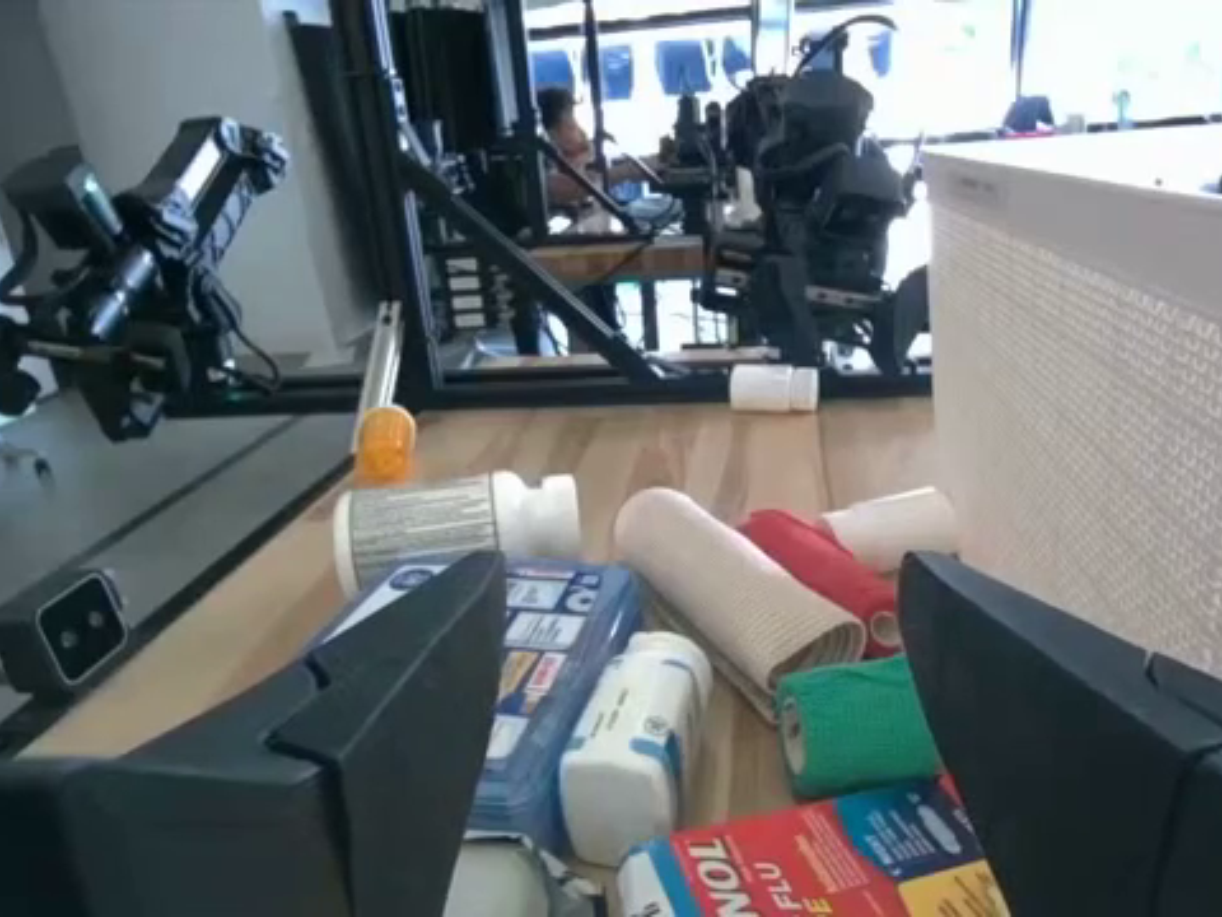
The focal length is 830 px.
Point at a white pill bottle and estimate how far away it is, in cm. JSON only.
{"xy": [635, 739], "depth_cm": 28.0}
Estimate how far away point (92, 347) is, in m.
0.64
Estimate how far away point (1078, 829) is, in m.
0.07
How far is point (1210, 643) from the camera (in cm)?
18.3
